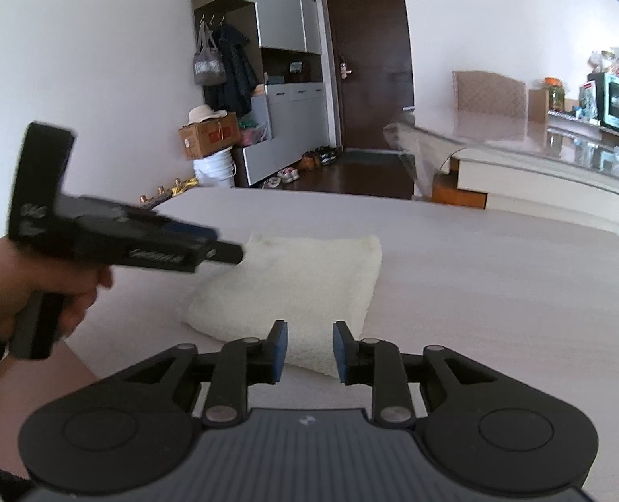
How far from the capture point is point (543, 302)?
195 mm

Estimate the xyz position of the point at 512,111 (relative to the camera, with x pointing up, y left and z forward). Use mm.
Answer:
(771, -1105, 1196)

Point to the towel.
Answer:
[303, 284]

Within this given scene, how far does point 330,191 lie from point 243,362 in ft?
7.716

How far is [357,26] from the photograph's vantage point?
8.767 ft

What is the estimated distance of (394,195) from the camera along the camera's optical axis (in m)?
2.184

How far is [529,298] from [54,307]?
0.363 metres

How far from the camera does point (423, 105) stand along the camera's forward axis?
1.586 metres

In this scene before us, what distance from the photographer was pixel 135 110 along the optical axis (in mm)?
1562

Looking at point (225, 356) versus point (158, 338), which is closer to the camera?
point (225, 356)

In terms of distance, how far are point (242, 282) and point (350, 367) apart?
176 millimetres

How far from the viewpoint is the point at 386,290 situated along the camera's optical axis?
0.240 m

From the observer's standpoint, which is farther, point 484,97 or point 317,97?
point 317,97

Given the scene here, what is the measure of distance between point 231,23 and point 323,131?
166.6 cm

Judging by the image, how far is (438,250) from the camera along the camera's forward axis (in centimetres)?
28.7

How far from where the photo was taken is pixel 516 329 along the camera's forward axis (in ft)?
0.584

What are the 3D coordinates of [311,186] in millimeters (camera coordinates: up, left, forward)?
(554, -15, 2507)

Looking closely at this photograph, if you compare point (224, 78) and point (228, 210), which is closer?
point (228, 210)
